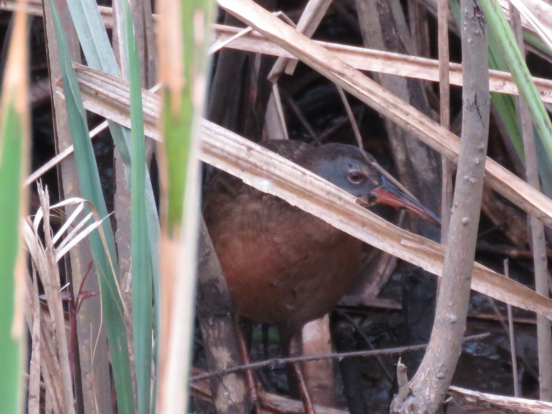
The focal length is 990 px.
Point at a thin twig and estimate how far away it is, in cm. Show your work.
Position in the image: (322, 356)
Edges: (190, 378), (488, 334)
Span in pixels = sqrt((488 - 190)**2 + (378 - 334)**2) = 301 px
Physical span ~ 15.5 cm
Depth = focal length * physical span / span in pixels = 990 * 15.5 / 301 = 51.0 cm
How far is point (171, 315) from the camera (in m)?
0.289
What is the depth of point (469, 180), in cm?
39.1
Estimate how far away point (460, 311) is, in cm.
39.9
